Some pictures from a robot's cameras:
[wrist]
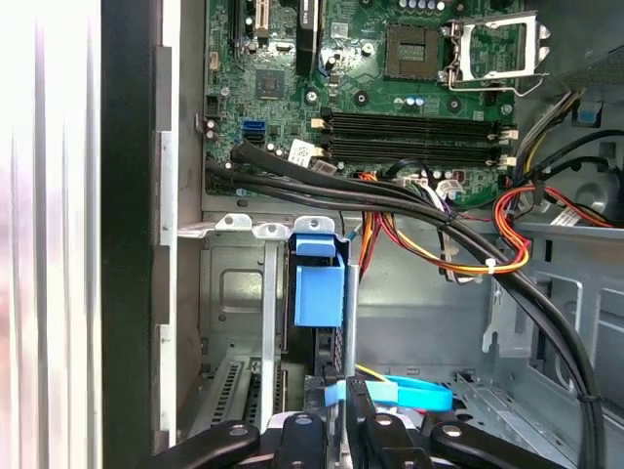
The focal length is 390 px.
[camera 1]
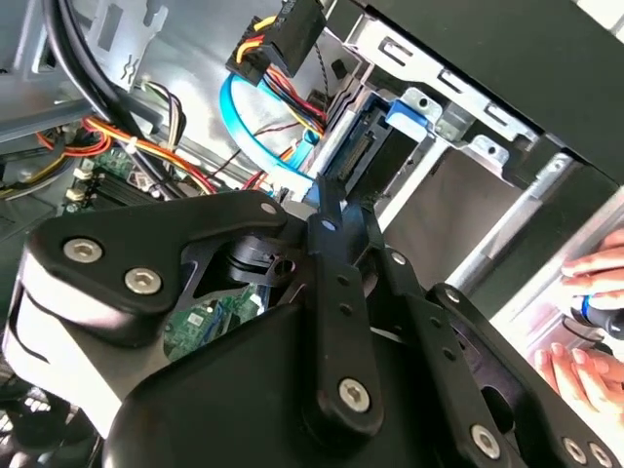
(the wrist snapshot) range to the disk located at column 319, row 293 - 17 centimeters
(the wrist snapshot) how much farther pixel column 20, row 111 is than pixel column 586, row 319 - 7 centimeters
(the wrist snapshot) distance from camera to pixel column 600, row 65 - 25 centimeters
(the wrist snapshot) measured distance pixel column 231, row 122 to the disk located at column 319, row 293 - 18 centimeters
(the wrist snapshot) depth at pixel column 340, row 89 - 30 centimeters
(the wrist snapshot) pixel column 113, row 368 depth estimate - 15 centimeters
